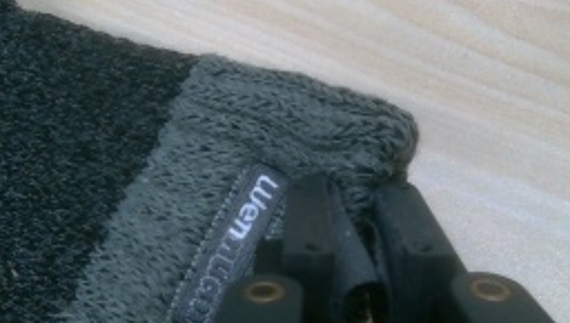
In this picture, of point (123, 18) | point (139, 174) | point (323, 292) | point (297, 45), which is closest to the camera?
point (323, 292)

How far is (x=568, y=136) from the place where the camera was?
126 millimetres

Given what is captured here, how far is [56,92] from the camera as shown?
0.140 meters

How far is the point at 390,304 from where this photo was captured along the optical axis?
0.077 m

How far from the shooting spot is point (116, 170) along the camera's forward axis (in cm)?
12.0

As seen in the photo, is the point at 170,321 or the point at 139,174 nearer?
the point at 170,321

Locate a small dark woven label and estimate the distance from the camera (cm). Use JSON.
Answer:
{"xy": [228, 248], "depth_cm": 10.0}

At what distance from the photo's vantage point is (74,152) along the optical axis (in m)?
0.127

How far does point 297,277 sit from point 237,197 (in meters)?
0.036

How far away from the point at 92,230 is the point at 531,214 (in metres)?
0.109

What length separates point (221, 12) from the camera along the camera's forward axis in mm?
166

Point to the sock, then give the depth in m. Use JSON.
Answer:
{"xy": [34, 168], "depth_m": 0.128}

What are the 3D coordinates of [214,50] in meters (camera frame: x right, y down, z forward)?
(-0.023, -0.037, 0.162)

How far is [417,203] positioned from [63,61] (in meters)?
0.113

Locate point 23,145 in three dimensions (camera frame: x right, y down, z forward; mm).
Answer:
(-71, -4, 133)

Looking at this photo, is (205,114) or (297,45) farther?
(297,45)

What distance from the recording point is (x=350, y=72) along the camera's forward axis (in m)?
0.148

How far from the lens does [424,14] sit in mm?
148

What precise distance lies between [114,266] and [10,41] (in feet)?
0.304
